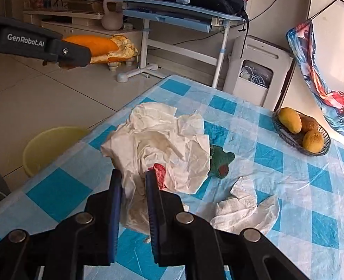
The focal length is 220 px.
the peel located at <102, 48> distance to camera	0.2 m
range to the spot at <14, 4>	2.4 m
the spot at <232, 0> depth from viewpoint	0.9 m
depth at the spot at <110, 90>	1.3 m
